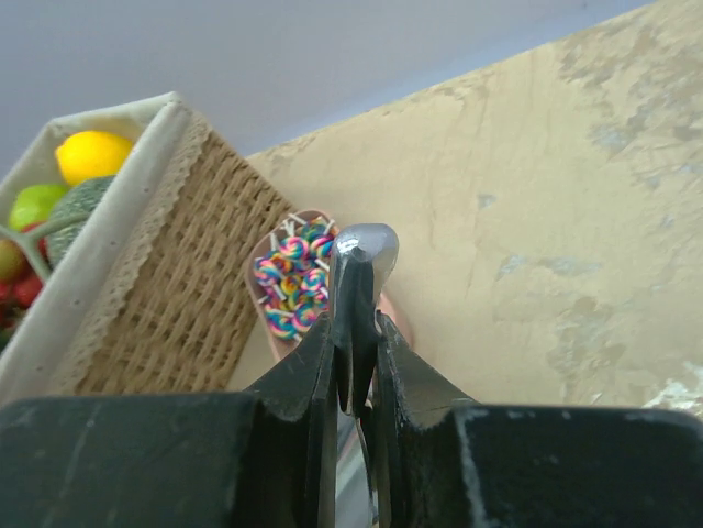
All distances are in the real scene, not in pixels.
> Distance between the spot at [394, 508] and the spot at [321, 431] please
18 millimeters.
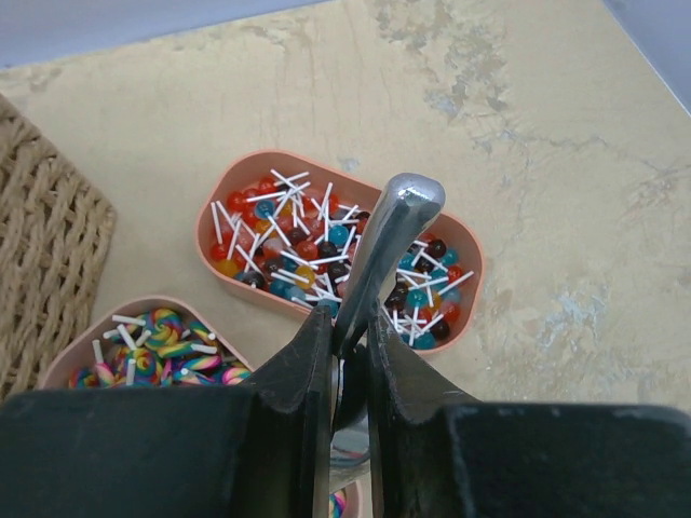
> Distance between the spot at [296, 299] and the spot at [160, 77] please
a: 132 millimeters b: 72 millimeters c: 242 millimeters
c
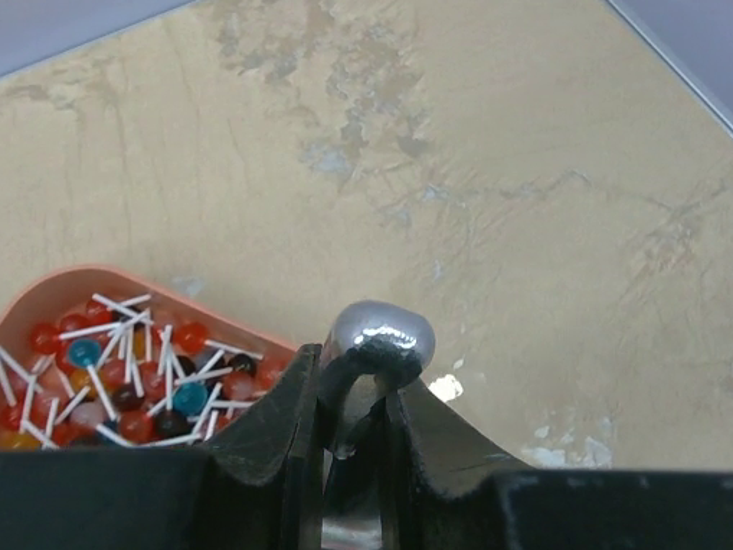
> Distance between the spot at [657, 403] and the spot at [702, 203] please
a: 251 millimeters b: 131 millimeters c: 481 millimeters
b
